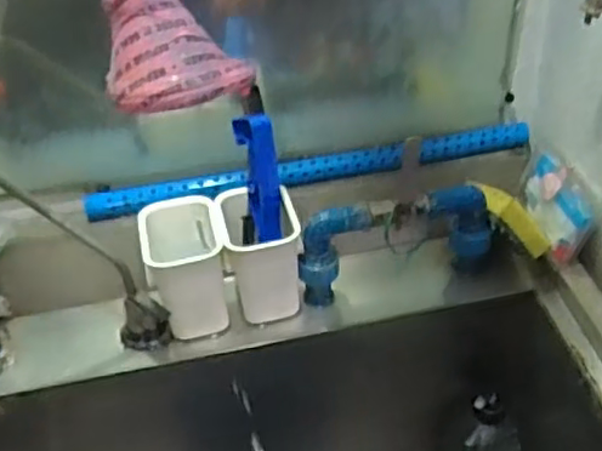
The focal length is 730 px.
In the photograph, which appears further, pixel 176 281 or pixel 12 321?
pixel 12 321

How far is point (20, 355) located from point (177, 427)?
0.977ft

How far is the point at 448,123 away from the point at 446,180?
0.063m

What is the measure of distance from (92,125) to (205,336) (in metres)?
0.237

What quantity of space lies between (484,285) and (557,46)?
0.261 meters

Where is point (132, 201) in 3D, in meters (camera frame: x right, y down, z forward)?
(-0.171, -0.024, 0.758)

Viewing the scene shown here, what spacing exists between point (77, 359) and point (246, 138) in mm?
274

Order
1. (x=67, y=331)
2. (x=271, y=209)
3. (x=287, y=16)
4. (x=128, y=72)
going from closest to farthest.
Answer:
(x=128, y=72) → (x=271, y=209) → (x=67, y=331) → (x=287, y=16)

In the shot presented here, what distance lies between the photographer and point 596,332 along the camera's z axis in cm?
66.9

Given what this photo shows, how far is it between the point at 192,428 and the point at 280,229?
39.9 centimetres

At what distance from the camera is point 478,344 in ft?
2.572

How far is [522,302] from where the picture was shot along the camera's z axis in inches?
29.30

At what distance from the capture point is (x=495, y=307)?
76.2cm

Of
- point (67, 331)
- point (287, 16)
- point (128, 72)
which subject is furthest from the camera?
point (287, 16)

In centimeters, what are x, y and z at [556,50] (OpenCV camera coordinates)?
(26.0, -17.9, 72.2)

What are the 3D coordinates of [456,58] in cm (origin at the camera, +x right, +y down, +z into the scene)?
(16.7, -17.9, 76.8)

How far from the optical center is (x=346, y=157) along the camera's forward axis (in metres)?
0.777

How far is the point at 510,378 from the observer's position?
2.560 ft

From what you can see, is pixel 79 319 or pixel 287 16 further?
pixel 287 16

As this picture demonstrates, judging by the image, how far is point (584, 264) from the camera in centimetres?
74.4

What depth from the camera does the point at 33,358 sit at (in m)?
0.737

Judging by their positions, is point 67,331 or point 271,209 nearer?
point 271,209

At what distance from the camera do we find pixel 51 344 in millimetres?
740
